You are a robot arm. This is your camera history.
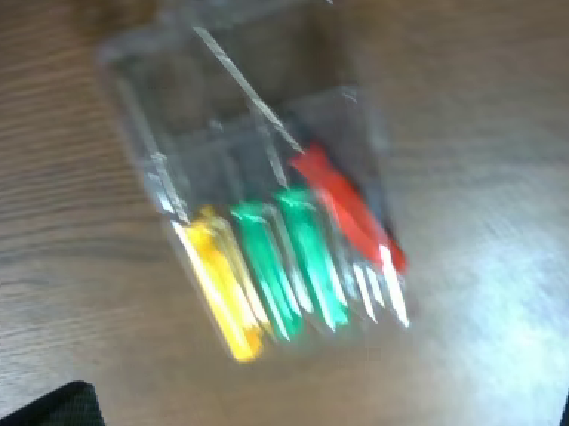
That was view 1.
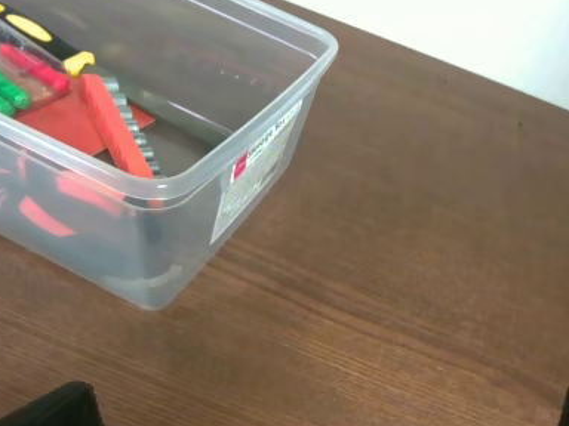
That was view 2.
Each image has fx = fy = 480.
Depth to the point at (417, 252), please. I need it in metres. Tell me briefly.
It's roughly 0.327 m from the lens.
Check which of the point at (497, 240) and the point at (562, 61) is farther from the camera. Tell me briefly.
Looks like the point at (562, 61).
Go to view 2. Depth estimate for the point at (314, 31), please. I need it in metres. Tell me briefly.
That's 0.299 m.
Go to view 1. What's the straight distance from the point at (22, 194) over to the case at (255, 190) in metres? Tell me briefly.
0.082 m or so.
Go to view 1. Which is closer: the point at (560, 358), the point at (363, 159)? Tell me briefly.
It looks like the point at (363, 159) is nearer.
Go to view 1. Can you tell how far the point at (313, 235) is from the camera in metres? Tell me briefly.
It's 0.163 m away.
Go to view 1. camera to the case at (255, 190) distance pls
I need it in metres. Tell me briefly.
The depth is 0.161 m.
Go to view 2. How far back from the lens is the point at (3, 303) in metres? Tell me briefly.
I'd say 0.243 m.
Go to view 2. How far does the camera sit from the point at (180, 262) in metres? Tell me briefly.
I'd say 0.240 m.
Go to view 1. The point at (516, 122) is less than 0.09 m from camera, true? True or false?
False.
